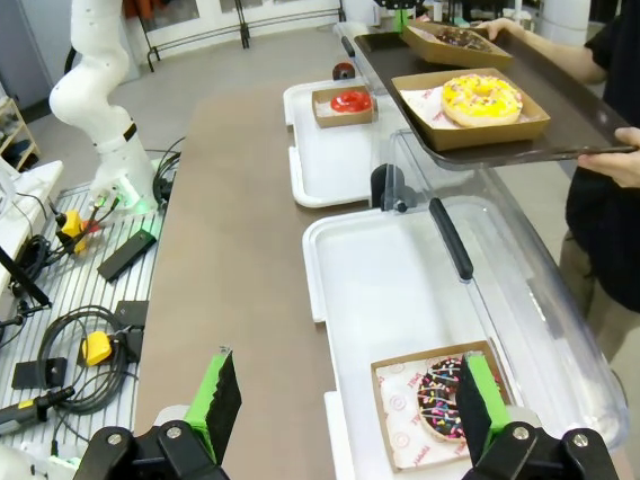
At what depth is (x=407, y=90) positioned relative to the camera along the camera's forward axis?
18.17 inches

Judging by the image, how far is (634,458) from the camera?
96.9 cm

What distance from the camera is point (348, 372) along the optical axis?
1.532ft

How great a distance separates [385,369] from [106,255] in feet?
2.440

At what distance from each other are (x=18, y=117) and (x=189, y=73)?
1.651 meters

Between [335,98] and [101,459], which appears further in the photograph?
[335,98]

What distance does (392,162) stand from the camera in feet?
1.934

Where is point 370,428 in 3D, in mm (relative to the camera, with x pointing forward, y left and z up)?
(414, -55, -207)

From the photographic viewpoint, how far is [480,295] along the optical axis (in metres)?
0.302

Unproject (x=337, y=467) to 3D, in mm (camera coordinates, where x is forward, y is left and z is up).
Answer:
(375, -17, -233)

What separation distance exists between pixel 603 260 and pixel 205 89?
3.089m

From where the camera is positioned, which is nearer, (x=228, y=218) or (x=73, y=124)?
(x=228, y=218)

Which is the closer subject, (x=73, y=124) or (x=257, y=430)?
(x=257, y=430)

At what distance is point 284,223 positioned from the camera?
667 mm

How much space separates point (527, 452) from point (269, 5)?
436.3 cm

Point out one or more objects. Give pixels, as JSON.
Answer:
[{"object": "sprinkled donut", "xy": [449, 399]}]

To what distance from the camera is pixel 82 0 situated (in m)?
0.591

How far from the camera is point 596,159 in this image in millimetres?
356
